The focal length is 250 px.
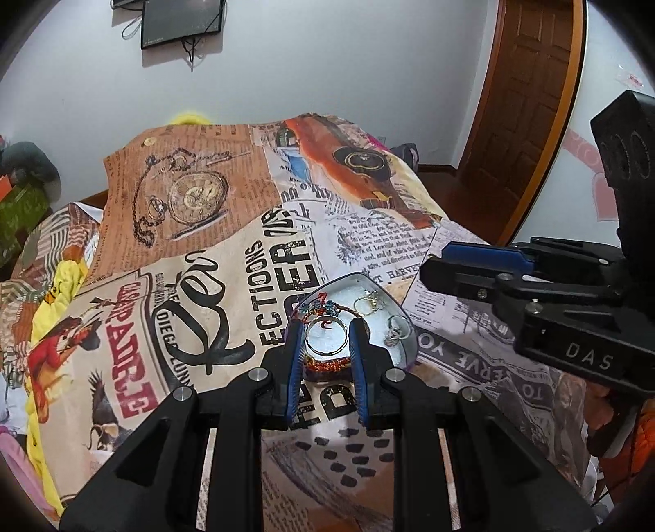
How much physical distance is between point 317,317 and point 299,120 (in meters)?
0.71

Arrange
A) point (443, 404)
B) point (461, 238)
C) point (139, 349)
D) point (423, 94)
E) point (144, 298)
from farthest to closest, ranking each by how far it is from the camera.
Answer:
point (423, 94) > point (461, 238) > point (144, 298) > point (139, 349) > point (443, 404)

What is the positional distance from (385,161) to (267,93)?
90.8 cm

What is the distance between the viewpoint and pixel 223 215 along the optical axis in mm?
423

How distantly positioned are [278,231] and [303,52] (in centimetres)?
126.7

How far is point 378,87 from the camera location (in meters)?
1.27

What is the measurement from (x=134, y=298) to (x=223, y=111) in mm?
1208

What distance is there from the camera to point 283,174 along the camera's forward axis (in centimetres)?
48.1

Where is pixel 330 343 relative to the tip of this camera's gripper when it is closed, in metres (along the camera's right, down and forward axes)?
(0.002, 0.023, 0.044)

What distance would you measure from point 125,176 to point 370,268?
0.54 m

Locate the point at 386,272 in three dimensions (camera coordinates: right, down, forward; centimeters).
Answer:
(6.5, 1.0, 27.5)

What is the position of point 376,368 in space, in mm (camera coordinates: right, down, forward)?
(18, 39, 86)

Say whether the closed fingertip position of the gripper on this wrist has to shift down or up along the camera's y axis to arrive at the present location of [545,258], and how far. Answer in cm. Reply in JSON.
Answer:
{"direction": "up", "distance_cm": 3.8}

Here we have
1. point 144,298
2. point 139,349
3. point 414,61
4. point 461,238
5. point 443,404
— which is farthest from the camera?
point 414,61

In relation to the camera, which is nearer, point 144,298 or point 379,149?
point 144,298

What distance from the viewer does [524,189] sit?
1.39 meters

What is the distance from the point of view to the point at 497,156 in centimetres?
152.0

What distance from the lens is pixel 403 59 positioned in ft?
3.79

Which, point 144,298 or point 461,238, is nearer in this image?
point 144,298

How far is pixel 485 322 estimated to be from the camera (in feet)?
0.74

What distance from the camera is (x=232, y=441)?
1.95 inches

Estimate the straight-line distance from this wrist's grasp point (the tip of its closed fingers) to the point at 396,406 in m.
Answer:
0.07

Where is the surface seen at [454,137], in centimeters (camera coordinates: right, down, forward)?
(110.4, -109.8, 179.9)

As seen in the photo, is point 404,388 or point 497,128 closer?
point 404,388

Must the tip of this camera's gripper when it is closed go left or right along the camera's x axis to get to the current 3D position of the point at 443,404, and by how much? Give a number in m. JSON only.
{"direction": "right", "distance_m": 0.038}

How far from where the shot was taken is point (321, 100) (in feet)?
4.05

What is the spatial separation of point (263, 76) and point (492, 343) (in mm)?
1414
